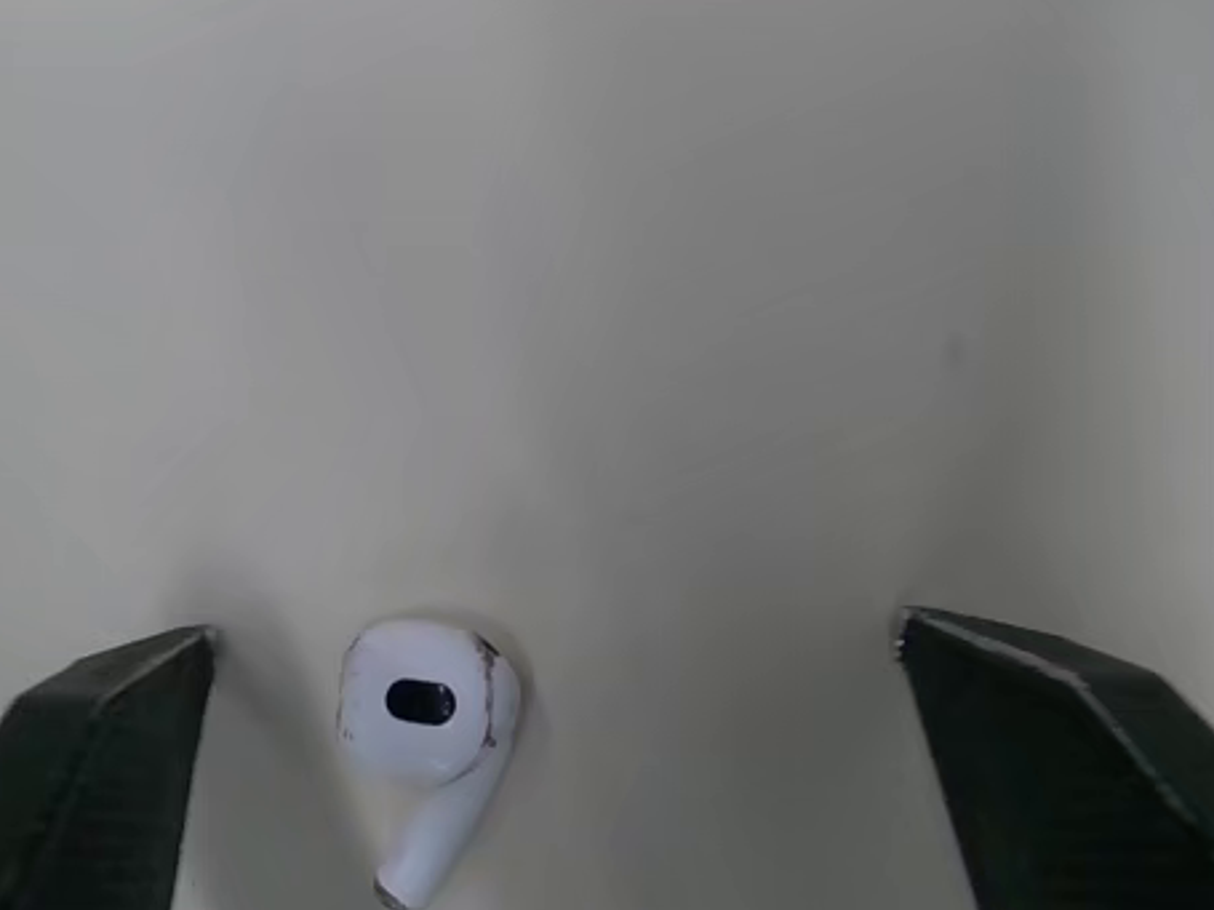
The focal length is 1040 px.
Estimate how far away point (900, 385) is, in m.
0.090
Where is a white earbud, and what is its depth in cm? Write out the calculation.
Pixel: (428, 719)
Edge pixels: (358, 765), (505, 765)
Span in the image = 505 - 358 = 147 px
True span ≈ 1.4 cm
Distance = focal length · true span / span in the image = 1040 · 1.4 / 147 = 9.9 cm
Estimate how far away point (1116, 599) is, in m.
0.093
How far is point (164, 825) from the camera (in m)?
0.084
